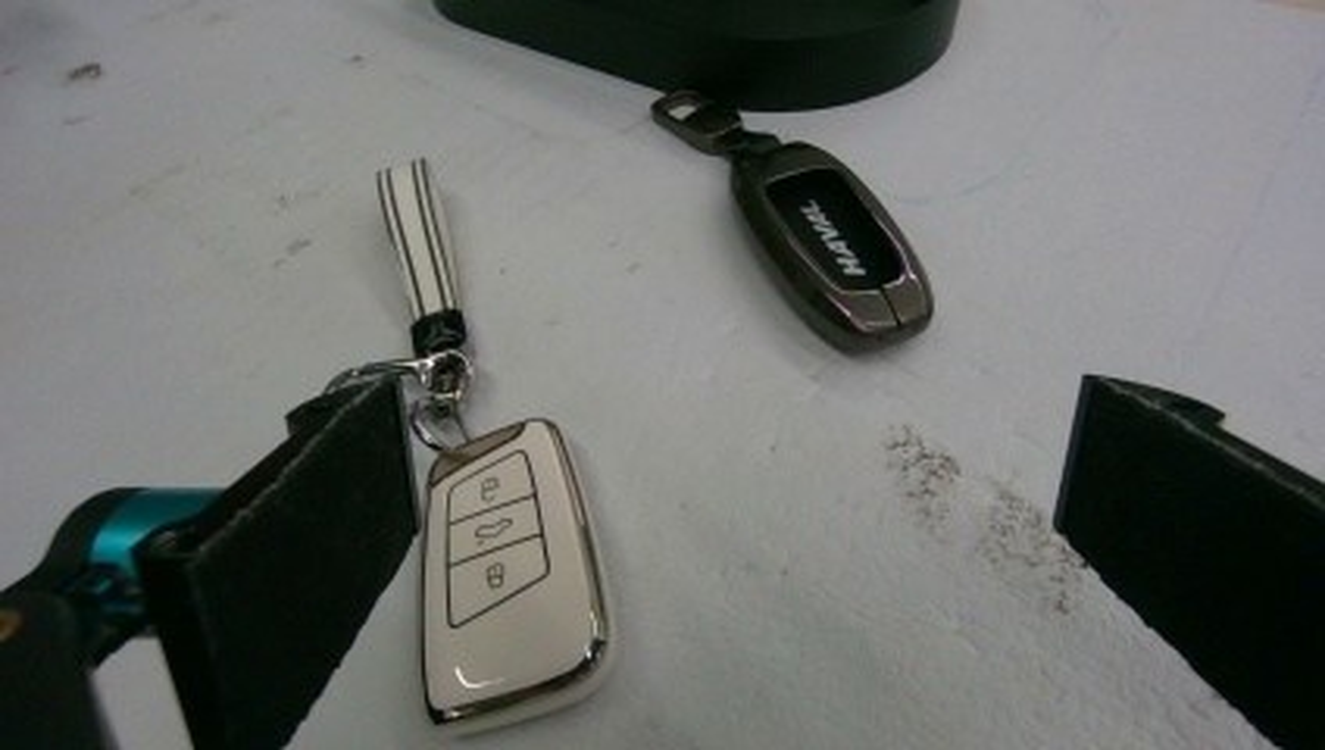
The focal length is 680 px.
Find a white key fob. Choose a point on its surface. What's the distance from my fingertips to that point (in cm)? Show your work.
Where the fingertips would meet: pixel (715, 414), depth ≈ 11.2 cm
White key fob: pixel (517, 632), depth ≈ 13.5 cm
Forward = object depth - fingertip depth = 13.5 - 11.2 = 2.3 cm
Right of the fingertips ≈ -3.8 cm
Down from the fingertips ≈ 4.5 cm
Total distance = √(forward² + right² + down²) = √(2.3² + (-3.8)² + 4.5²) = 6.3 cm
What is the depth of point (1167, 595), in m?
0.08
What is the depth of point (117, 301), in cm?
23.7
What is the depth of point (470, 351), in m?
0.20
